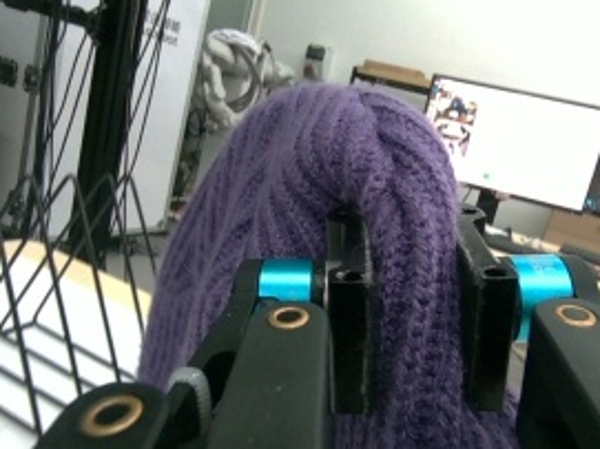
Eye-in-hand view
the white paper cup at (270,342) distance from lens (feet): no white paper cup in view
